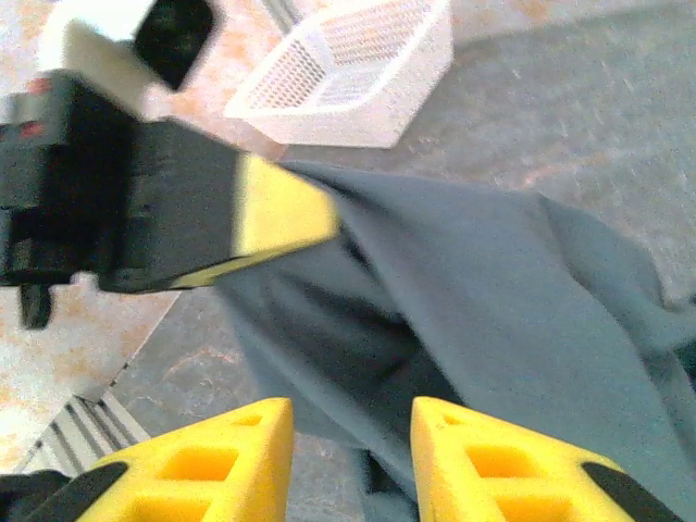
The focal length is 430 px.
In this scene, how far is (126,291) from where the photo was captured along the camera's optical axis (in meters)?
0.15

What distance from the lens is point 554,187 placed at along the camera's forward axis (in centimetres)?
39.3

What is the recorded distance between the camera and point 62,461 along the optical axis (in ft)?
1.84

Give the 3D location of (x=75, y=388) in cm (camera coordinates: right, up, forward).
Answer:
(-42.4, -20.1, 64.5)

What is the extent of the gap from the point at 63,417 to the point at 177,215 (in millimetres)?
652

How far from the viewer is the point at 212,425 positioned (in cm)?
7.6

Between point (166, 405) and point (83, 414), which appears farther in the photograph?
point (83, 414)

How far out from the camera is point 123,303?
676 mm

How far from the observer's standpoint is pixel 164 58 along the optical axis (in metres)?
0.18

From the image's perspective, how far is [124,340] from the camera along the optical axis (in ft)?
2.25

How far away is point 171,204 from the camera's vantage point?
14.2 cm

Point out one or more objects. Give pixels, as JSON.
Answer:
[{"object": "grey cloth", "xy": [489, 283]}]

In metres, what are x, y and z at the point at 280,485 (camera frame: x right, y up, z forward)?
(-0.013, -0.042, 0.079)

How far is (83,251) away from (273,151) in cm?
60.6

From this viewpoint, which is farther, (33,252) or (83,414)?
(83,414)

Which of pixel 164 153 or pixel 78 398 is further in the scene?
pixel 78 398

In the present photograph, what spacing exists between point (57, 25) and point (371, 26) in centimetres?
62.8

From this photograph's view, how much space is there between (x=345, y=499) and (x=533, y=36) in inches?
21.99
